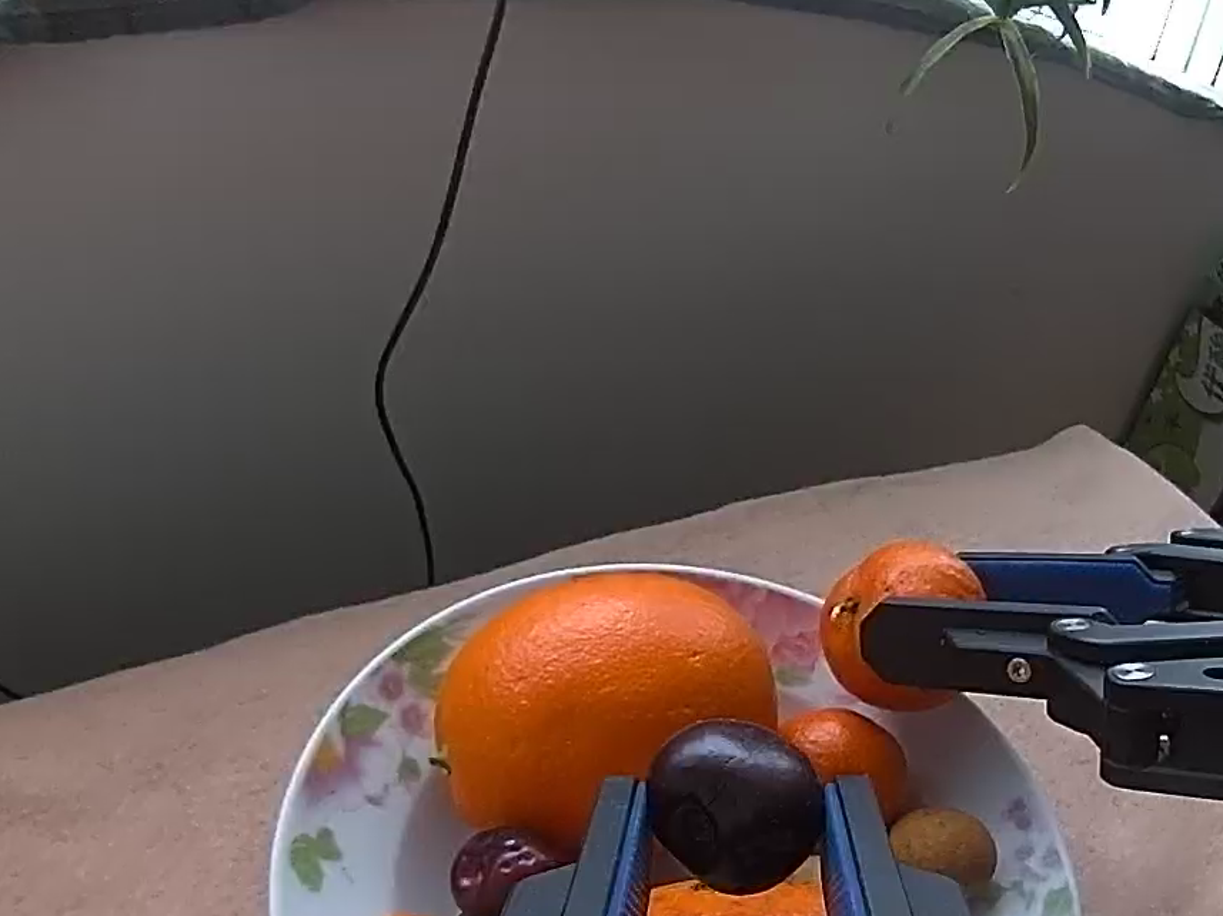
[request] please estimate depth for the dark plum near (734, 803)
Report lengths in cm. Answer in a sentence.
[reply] The dark plum near (734, 803) is at a depth of 11.3 centimetres.
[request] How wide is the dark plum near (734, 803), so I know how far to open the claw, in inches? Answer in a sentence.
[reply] To fit around the dark plum near (734, 803), the fingers should spread 1.0 inches.
